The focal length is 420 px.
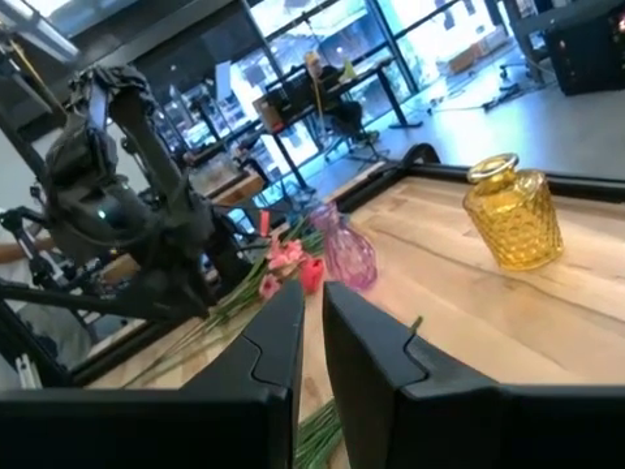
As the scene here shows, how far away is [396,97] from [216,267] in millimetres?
4524

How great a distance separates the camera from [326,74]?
416.0cm

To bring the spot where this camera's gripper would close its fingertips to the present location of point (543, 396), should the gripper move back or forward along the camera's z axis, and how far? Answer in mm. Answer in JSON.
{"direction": "back", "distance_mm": 73}

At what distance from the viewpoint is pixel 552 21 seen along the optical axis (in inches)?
117.05

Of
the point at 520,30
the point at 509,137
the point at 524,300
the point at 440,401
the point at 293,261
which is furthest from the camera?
the point at 520,30

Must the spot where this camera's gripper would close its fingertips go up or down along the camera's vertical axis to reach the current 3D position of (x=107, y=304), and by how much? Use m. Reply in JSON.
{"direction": "down", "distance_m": 0.100}

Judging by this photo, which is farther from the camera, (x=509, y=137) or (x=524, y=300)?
(x=509, y=137)

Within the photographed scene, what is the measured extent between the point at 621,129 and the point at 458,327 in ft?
8.395

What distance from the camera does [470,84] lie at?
188.42 inches

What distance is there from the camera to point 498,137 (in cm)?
314.2

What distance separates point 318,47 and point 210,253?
14.063 feet

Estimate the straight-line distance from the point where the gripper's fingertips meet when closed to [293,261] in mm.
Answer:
509

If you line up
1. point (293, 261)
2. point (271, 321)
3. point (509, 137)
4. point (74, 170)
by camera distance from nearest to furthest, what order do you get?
point (271, 321)
point (74, 170)
point (293, 261)
point (509, 137)

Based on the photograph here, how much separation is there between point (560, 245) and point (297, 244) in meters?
0.347

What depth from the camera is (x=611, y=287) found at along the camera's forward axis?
34.1 centimetres

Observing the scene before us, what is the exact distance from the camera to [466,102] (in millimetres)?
4327

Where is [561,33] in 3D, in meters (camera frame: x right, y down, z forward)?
(1.654, -1.340, 2.906)

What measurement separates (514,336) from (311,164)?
4.192m

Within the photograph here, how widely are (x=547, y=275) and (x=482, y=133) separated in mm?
3310

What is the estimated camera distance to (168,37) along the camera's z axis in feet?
13.727

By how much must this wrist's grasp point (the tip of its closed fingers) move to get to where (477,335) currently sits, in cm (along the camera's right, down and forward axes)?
(13.5, 6.7, 25.7)

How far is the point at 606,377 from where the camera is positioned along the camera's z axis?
281mm

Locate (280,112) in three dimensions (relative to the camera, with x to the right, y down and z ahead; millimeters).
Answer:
(-312, -1170, 4043)

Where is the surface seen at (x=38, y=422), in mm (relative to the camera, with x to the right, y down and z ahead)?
(-22, 15, 32)

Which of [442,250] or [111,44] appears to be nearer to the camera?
[442,250]

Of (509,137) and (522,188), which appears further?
(509,137)

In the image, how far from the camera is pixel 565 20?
2.861 meters
